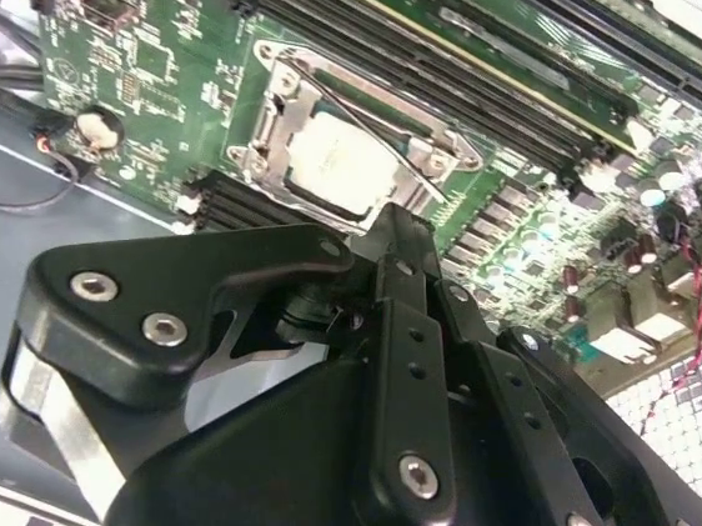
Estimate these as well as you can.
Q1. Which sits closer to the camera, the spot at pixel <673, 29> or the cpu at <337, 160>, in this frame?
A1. The spot at pixel <673, 29>

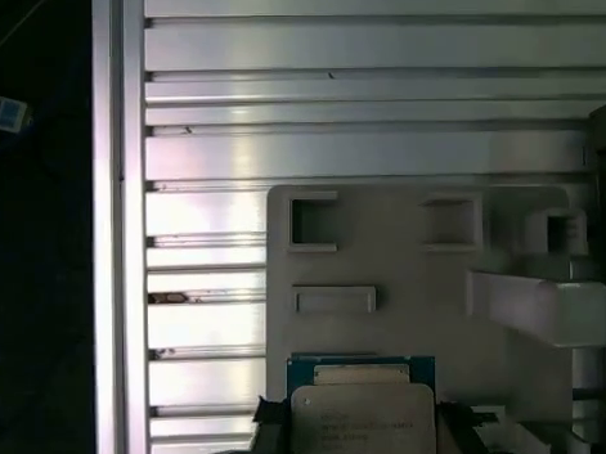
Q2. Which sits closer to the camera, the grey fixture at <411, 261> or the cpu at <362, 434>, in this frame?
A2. The cpu

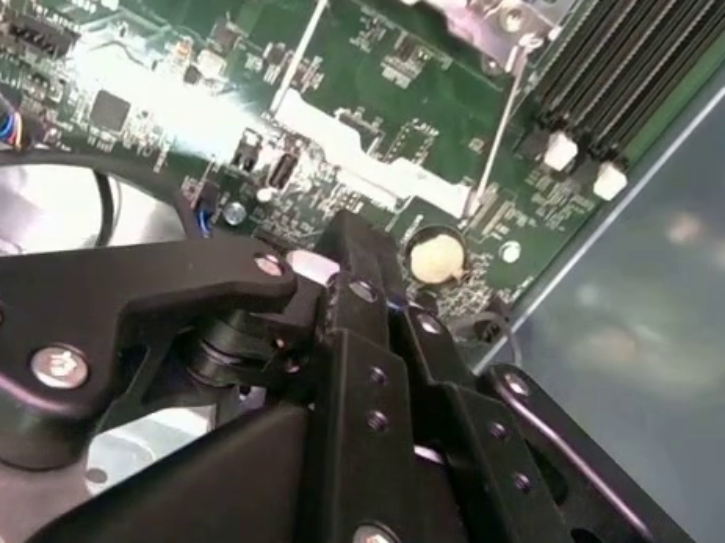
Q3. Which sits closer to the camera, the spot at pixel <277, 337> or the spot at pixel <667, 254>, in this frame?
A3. The spot at pixel <277, 337>

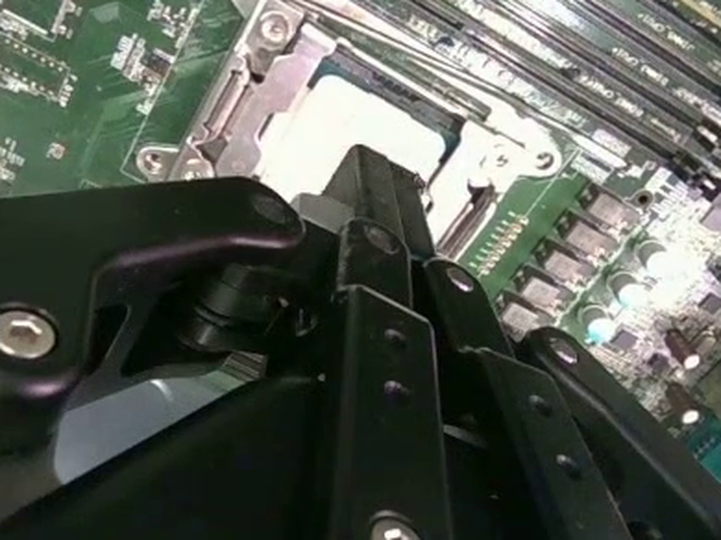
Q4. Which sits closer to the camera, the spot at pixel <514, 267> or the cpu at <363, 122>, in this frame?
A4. The cpu at <363, 122>

